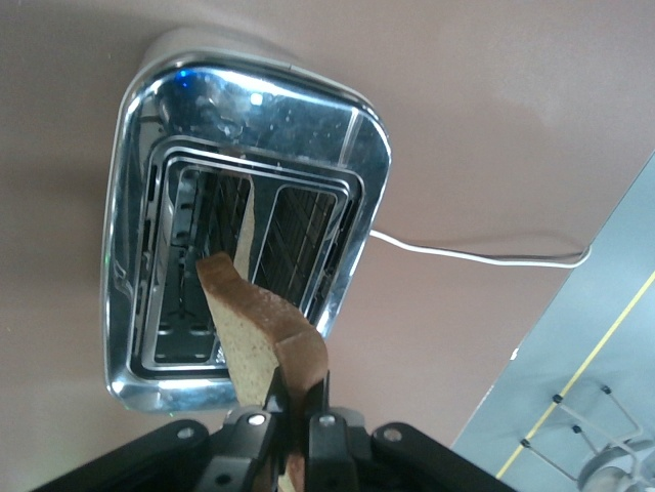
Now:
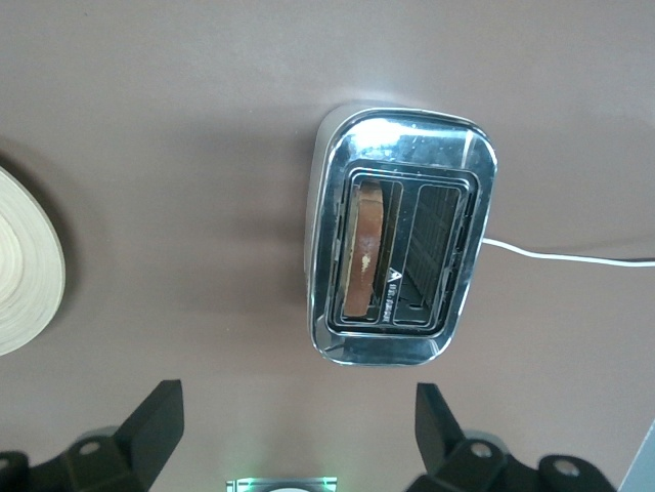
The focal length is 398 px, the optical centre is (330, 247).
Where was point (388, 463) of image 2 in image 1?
hidden
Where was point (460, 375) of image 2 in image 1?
hidden
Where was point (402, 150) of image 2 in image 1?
[253, 129]
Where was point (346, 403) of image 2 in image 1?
hidden
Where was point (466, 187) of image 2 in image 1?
[345, 192]
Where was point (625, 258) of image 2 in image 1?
[497, 255]
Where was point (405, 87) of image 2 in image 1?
[282, 19]
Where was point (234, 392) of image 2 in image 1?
[27, 404]
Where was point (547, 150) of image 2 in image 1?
[441, 133]
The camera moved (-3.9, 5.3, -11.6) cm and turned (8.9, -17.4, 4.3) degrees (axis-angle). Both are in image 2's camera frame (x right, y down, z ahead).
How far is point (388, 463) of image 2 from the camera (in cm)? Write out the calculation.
Match in image 1: hidden, so can't triangulate
Depth by eye ≈ 71.0 cm
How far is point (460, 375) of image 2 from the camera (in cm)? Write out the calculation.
Match in image 1: hidden, so can't triangulate
Depth by eye ≈ 64.9 cm
